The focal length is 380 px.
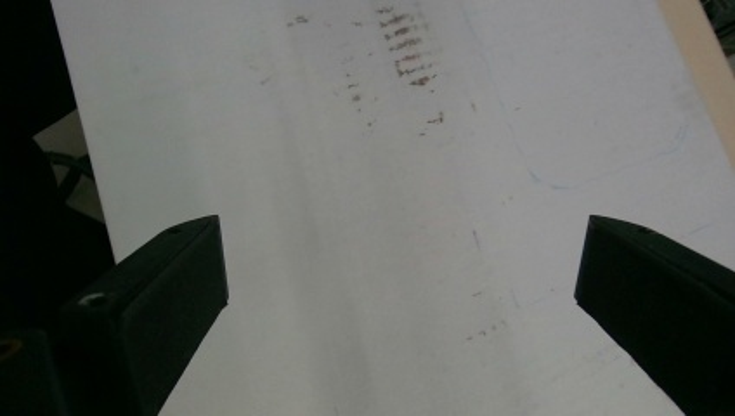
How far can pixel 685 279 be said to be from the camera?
68 mm

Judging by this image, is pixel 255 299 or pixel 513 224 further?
pixel 513 224

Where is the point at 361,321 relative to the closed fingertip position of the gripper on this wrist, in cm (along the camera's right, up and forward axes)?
(-1.3, -7.2, 14.6)

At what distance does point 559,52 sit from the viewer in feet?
1.074

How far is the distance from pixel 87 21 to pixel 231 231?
0.177 metres

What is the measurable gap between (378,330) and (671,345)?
0.664 feet

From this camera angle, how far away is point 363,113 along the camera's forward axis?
0.284 metres

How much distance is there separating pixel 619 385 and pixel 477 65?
27.5 cm

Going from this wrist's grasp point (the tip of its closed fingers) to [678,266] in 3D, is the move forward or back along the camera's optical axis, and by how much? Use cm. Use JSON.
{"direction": "back", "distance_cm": 4.2}

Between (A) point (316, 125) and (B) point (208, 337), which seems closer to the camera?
(B) point (208, 337)

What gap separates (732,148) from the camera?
35.1 centimetres

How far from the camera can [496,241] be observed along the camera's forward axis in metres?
0.287

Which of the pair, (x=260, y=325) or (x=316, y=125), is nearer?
(x=260, y=325)

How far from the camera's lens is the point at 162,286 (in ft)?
0.221

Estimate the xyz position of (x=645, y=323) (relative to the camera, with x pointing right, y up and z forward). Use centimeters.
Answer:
(5.8, -2.4, 7.7)

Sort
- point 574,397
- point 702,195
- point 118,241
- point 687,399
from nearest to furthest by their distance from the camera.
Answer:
point 687,399 < point 118,241 < point 574,397 < point 702,195

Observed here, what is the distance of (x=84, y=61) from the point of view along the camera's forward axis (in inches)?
9.98

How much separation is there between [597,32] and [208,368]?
417mm

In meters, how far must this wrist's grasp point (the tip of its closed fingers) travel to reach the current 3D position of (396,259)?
0.161

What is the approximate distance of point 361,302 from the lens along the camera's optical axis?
26.0cm

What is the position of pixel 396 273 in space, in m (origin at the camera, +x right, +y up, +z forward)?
(0.021, -0.047, 0.268)

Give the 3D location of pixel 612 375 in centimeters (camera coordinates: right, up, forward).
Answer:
(18.8, -12.9, 28.6)

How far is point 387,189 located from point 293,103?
3.67 inches

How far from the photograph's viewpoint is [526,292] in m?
0.285

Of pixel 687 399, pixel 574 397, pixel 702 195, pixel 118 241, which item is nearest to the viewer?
pixel 687 399

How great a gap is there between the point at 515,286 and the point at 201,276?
25.4 cm

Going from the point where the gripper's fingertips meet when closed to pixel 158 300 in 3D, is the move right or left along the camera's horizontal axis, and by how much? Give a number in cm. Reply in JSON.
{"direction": "left", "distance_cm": 4.6}
